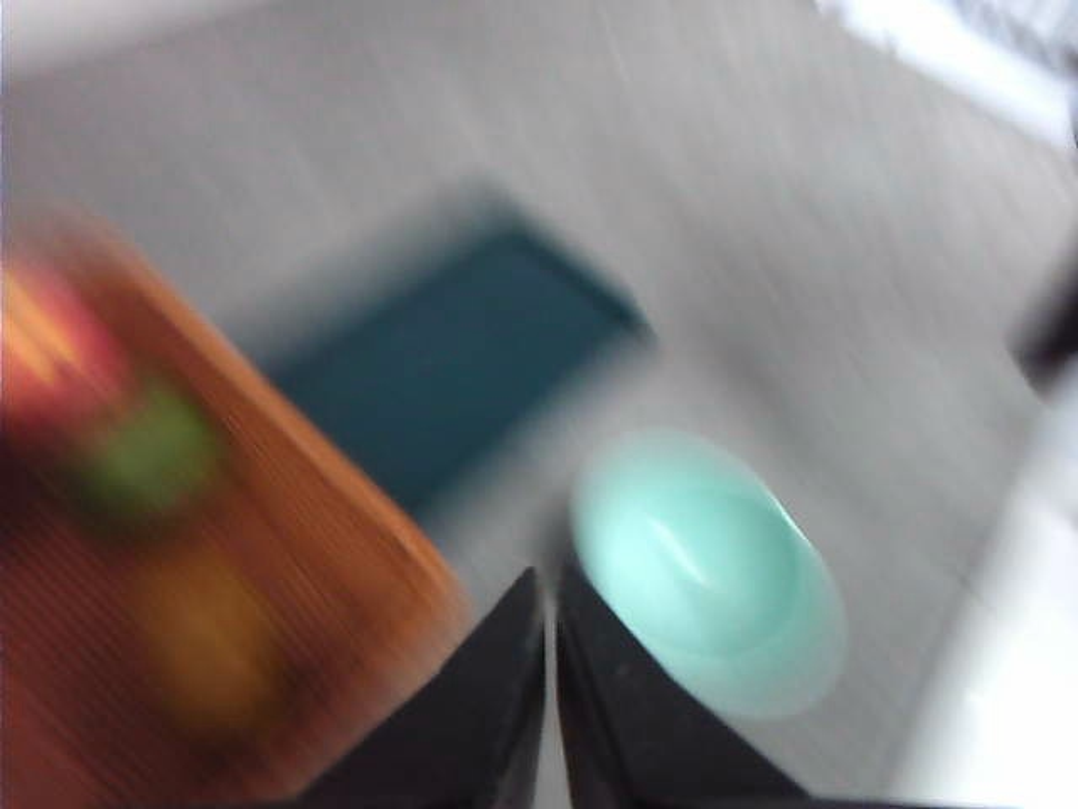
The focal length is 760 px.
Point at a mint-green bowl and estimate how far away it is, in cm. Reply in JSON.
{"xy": [694, 555], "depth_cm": 43.9}
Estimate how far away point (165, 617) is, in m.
0.34
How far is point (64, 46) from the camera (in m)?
0.59
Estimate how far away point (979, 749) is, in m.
0.41
